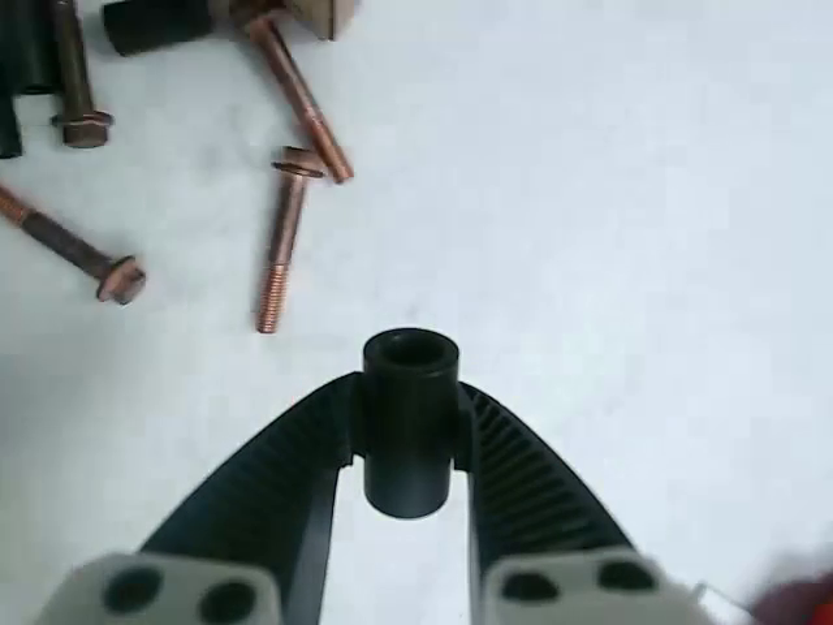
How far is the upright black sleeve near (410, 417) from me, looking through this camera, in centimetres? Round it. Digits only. 12
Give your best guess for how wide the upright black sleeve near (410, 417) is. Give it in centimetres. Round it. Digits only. 2
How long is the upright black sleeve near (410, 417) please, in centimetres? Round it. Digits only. 4
